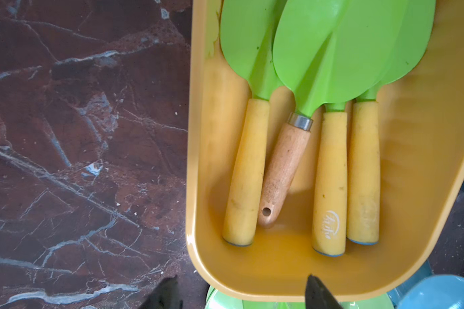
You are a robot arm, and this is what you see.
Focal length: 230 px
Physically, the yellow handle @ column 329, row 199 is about 9.9 centimetres in length.
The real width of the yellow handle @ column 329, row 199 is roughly 2.2 centimetres.
